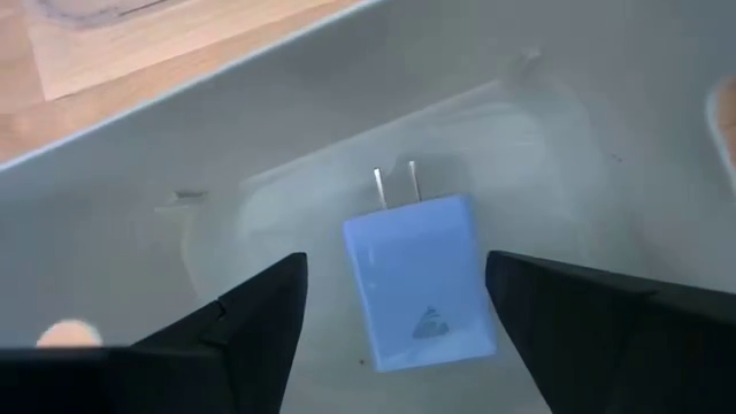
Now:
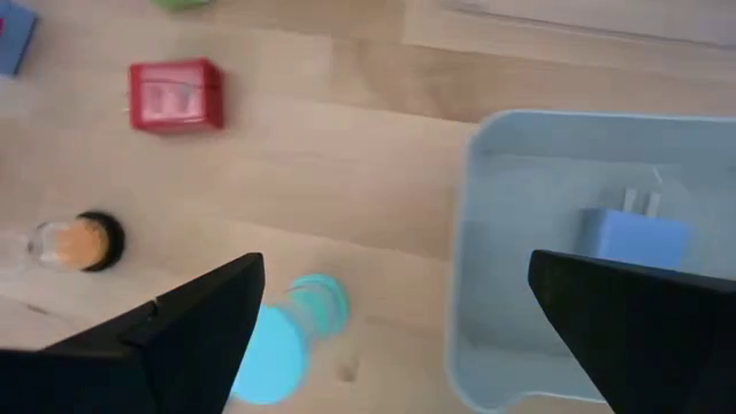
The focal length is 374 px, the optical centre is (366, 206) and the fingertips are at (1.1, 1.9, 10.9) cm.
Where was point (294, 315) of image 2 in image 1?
out of view
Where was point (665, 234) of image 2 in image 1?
[433, 224]
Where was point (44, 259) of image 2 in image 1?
out of view
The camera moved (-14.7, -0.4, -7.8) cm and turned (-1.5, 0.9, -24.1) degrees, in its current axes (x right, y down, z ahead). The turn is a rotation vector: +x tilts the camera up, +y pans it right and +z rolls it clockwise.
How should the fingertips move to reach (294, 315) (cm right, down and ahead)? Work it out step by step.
In image 1: out of view, so can't triangulate
Estimated depth: about 17.0 cm
Right of the camera = (x - centre x) * depth / focal length = (294 - 366) * 17.0 / 374 = -3.3 cm
Down from the camera = (y - centre y) * depth / focal length = (315 - 206) * 17.0 / 374 = 5.0 cm
Offset = (right, down, depth) - fingertips = (-3.3, 5.0, 17.0) - (1.1, 1.9, 10.9) = (-4.4, 3.1, 6.1) cm
If I closed now, would that point be between the fingertips? no
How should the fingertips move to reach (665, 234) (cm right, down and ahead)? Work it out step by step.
In image 1: (433, 224)
Lens distortion: small
Without the rotation = (433, 224) rotated by (1.5, -0.9, 24.1) degrees = (416, 239)
Shift in x = 416 - 665 = -249 px
Pixels from centre = 416 - 366 = 50 px
Depth = (focal length * move right - pixels from centre * move ahead) / shift = (374 * (-14.7) - 50 * (-7.8)) / (-249) = (-5497.8 - (-390)) / (-249) = -5107.8 / (-249) = 20.5 cm
Right of the camera: about 16.6 cm
Down from the camera: about 1.5 cm
Offset = (right, down, depth) - fingertips = (16.6, 1.5, 20.5) - (1.1, 1.9, 10.9) = (15.5, -0.4, 9.6) cm
If I closed now, would that point be between the fingertips? no
